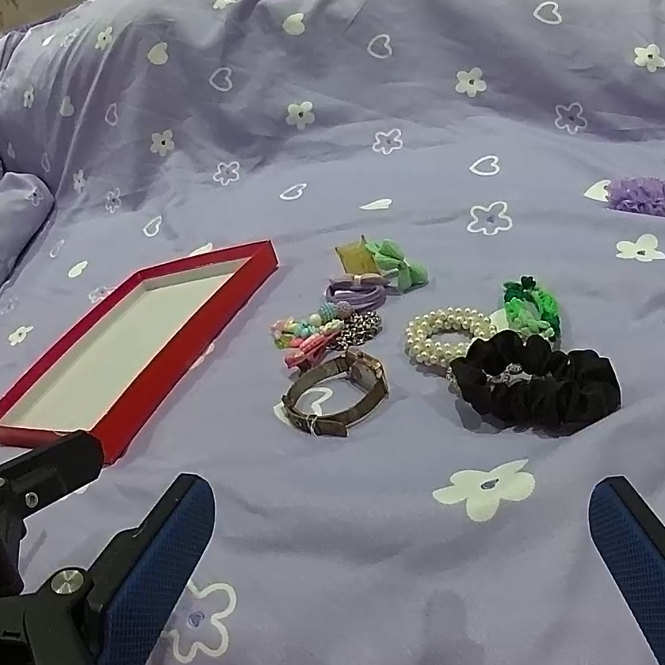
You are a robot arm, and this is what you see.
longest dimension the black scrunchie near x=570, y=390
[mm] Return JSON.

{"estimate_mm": 90}

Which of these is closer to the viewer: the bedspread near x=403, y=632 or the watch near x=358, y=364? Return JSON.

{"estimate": "bedspread"}

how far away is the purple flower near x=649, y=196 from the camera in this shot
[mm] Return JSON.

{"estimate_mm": 385}

